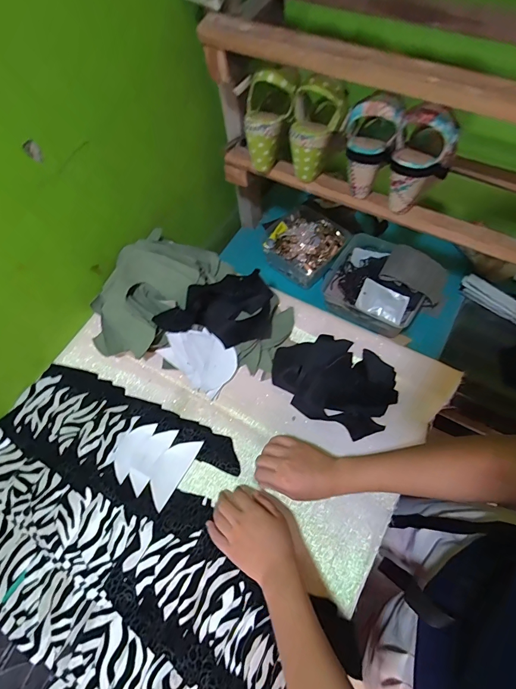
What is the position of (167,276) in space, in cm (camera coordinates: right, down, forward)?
(-15.6, -11.6, 64.4)

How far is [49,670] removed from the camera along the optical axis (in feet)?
1.43

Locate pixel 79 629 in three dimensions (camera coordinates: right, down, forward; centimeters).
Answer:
(-22.8, 36.4, 45.7)

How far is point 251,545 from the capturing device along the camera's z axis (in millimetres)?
419

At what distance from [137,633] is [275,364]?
1.335ft

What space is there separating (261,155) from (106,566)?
2.233 ft

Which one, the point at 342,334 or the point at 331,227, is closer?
the point at 342,334

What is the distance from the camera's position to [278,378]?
1.946ft

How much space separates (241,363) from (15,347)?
348mm

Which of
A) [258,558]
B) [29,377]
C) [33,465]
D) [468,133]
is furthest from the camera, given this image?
[468,133]

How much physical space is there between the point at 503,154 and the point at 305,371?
63.8cm

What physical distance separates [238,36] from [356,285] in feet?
1.49

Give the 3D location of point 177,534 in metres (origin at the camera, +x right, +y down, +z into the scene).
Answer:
(-0.113, 0.268, 0.506)

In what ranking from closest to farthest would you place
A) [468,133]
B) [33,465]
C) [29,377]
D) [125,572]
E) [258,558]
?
[258,558]
[125,572]
[33,465]
[29,377]
[468,133]

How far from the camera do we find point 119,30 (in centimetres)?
55.5

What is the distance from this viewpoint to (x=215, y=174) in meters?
0.89

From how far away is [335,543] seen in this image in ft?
1.63

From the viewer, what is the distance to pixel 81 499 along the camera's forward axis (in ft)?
1.74

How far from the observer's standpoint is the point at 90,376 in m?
0.64

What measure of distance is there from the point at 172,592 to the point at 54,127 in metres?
0.67

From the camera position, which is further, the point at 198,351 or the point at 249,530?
the point at 198,351

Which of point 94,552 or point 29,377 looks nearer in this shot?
point 94,552

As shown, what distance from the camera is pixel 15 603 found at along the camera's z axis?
1.557 ft
